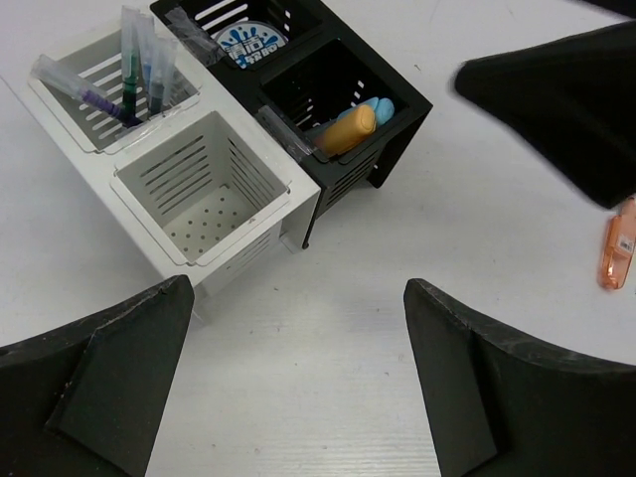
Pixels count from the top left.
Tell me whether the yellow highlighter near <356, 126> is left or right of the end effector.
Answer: right
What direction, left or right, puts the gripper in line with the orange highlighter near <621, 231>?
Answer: right
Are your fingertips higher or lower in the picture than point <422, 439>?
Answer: higher
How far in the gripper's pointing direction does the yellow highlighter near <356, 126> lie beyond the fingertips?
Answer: 14.5 centimeters
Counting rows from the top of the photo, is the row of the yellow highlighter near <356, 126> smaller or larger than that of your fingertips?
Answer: smaller
